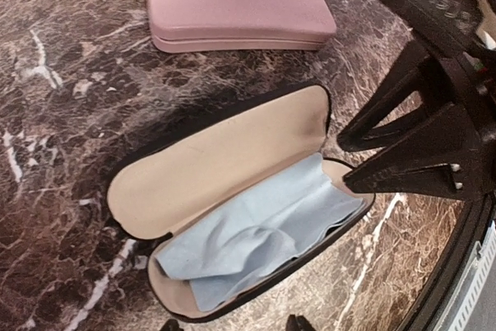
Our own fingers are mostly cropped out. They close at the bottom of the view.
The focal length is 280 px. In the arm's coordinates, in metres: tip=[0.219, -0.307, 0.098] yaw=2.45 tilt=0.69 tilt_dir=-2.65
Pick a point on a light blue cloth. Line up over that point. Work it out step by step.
Light blue cloth: at (274, 221)
Going straight down, the gripper lands at: (211, 306)
Gap right in the picture ≈ 0.048 m
Gap up in the picture ≈ 0.046 m
Picture right, in the arm's axes = (cos(yaw), sin(yaw)) = (cos(2.45), sin(2.45)) = (-0.770, 0.638)
Picture up, in the arm's axes = (-sin(yaw), cos(yaw)) = (-0.638, -0.770)
Move = gap right × picture right + gap up × picture up = 0.048 × (-0.770, 0.638) + 0.046 × (-0.638, -0.770) = (-0.066, -0.005) m
Target = tip + move = (0.219, -0.307) + (-0.066, -0.005) = (0.153, -0.312) m
Length of the move = √((-0.066)² + (-0.005)²) = 0.066 m
Lined up before the move (within 0.02 m)? 0.066 ≥ 0.02, so no
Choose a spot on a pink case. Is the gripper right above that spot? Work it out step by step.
Pink case: at (196, 16)
Going straight down, the gripper lands at: (211, 306)
Gap right in the picture ≈ -0.009 m
Gap up in the picture ≈ 0.188 m
Picture right, in the arm's axes = (cos(yaw), sin(yaw)) = (cos(2.45), sin(2.45)) = (-0.770, 0.638)
Picture up, in the arm's axes = (-sin(yaw), cos(yaw)) = (-0.638, -0.770)
Move = gap right × picture right + gap up × picture up = -0.009 × (-0.770, 0.638) + 0.188 × (-0.638, -0.770) = (-0.113, -0.151) m
Target = tip + move = (0.219, -0.307) + (-0.113, -0.151) = (0.106, -0.458) m
Length of the move = √((-0.113)² + (-0.151)²) = 0.189 m
Lined up (within 0.02 m)? 0.189 ≥ 0.02, so no
